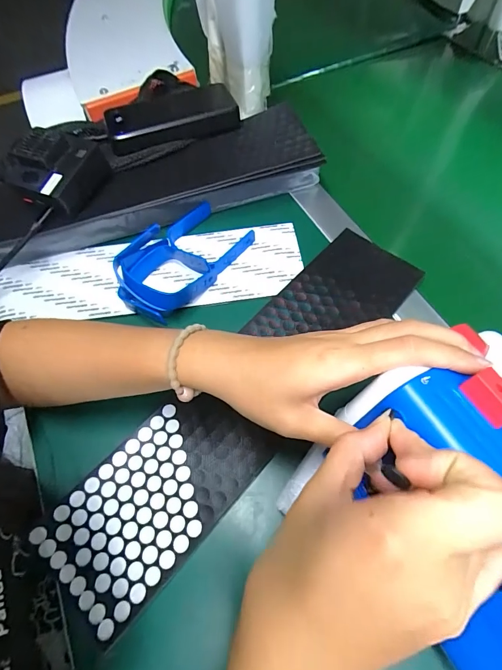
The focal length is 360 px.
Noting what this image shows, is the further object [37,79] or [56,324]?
[37,79]

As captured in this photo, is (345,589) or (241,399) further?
(241,399)

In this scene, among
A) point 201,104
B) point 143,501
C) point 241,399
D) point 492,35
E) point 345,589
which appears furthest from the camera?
point 492,35

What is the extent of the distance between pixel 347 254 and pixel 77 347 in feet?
0.92

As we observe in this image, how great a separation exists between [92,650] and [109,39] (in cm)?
87.5

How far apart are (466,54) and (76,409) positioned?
81.8 centimetres

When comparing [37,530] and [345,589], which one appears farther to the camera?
[37,530]

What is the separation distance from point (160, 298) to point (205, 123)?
23.3cm

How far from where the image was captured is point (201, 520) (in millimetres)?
275

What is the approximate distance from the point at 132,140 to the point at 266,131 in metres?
0.16

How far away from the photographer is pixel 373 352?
0.19 m

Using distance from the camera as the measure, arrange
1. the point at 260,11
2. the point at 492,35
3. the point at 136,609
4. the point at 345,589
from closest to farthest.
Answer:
1. the point at 345,589
2. the point at 136,609
3. the point at 260,11
4. the point at 492,35

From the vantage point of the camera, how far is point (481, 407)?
17.3 centimetres

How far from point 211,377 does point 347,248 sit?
0.25 metres

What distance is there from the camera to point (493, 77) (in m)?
0.60

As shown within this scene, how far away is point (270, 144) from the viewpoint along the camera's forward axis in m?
0.43

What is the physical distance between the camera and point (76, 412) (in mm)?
323

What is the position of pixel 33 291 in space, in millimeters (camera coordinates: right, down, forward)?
(-233, -46, 387)

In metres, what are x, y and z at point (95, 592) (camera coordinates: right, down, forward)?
(-0.110, 0.183, 0.257)

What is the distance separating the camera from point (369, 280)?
37.5cm

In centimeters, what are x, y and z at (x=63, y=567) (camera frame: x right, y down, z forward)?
(-13.6, 16.9, 26.4)

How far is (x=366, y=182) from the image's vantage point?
0.68m

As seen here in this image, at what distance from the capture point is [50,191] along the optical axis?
36.1 cm
